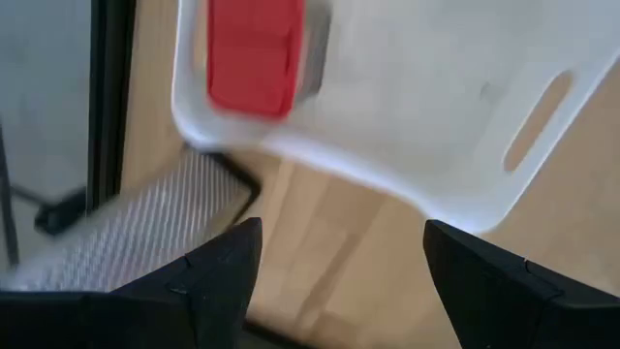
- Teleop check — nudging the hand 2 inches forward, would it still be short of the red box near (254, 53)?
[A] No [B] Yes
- B
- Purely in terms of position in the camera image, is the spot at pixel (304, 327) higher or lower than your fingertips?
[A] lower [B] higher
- A
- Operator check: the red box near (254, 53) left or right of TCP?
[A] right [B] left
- B
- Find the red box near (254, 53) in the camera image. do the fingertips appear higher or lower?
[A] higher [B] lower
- B
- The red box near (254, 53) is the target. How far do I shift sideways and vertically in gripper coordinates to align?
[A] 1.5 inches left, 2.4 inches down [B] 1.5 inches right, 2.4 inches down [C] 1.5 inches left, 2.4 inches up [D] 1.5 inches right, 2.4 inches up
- C
